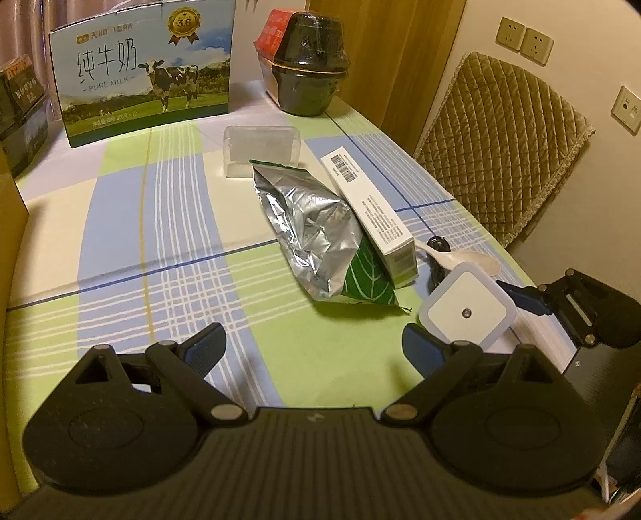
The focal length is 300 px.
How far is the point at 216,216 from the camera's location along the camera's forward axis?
11.08 inches

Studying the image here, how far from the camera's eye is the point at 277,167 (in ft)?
0.952

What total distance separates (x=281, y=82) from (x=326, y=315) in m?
0.367

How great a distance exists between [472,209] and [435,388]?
31.64 inches

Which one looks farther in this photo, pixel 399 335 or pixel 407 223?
pixel 407 223

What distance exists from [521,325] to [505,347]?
41mm

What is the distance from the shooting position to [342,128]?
1.479ft

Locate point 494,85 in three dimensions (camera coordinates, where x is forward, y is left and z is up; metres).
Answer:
(0.582, -0.463, 0.434)

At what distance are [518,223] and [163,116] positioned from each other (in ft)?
2.583

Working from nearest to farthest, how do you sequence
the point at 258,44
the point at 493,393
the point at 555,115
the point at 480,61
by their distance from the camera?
the point at 493,393 < the point at 258,44 < the point at 555,115 < the point at 480,61

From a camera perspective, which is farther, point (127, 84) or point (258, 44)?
point (258, 44)

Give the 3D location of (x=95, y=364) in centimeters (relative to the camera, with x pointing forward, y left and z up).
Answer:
(7.1, 7.0, -3.5)

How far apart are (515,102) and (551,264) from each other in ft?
1.452

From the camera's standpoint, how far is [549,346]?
23.1 cm

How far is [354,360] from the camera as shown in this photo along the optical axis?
8.20 inches

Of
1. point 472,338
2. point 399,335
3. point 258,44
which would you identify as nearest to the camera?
point 472,338

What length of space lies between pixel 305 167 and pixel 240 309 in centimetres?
20.9

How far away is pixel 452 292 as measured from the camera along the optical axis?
0.692 ft

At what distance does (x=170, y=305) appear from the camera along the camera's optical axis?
0.212 m

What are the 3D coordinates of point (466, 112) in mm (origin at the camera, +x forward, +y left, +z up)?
(681, -412, 385)

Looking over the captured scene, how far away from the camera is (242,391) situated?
7.08 inches

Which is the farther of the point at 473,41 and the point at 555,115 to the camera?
the point at 473,41

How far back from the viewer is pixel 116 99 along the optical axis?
1.037ft
